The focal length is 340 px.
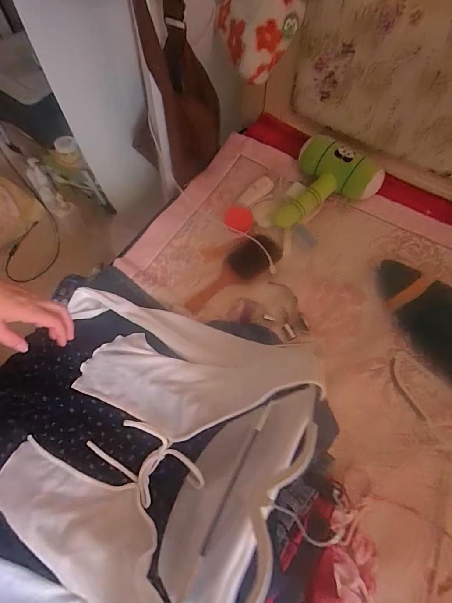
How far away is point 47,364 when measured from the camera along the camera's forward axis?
0.578 meters

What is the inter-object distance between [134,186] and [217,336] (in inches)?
29.47

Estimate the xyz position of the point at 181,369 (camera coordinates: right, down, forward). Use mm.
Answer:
(-72, 111, 553)

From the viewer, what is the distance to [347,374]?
0.643 metres

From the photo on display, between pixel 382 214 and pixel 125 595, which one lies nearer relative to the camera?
pixel 125 595

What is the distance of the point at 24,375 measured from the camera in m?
0.572

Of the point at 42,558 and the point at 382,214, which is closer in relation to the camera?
the point at 42,558

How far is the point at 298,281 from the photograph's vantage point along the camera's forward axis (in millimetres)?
715

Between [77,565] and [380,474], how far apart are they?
18.01 inches

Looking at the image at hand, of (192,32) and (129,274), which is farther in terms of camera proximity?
(192,32)

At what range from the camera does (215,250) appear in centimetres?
75.4

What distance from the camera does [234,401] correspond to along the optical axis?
0.503 m

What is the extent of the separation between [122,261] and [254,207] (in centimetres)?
32.3

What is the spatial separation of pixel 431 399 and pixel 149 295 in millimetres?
566

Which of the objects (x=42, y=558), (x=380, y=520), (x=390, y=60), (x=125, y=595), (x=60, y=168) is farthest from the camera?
(x=60, y=168)

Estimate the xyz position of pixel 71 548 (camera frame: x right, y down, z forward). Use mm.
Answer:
(-191, 306, 420)

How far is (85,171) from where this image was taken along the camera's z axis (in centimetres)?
115.8

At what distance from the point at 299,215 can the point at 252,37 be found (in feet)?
1.260

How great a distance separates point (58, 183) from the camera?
1.283 metres

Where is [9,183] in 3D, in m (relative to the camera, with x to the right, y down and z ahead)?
(-0.818, -0.447, 1.286)

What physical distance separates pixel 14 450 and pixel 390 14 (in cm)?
92.8

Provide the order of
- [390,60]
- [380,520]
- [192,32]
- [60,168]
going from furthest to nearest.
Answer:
[60,168] > [192,32] > [390,60] > [380,520]

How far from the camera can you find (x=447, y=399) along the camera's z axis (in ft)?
2.025
